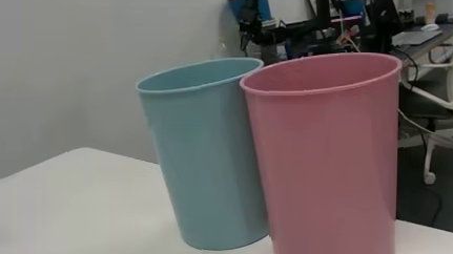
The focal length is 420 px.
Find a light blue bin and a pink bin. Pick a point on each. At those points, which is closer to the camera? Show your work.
Light blue bin: pixel (205, 156), depth ≈ 48.7 cm
Pink bin: pixel (329, 167), depth ≈ 39.1 cm
Compare the depths: 39.1 < 48.7
Closer: pink bin
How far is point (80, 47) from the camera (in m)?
1.555
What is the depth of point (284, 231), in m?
0.459
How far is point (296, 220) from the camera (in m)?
0.437
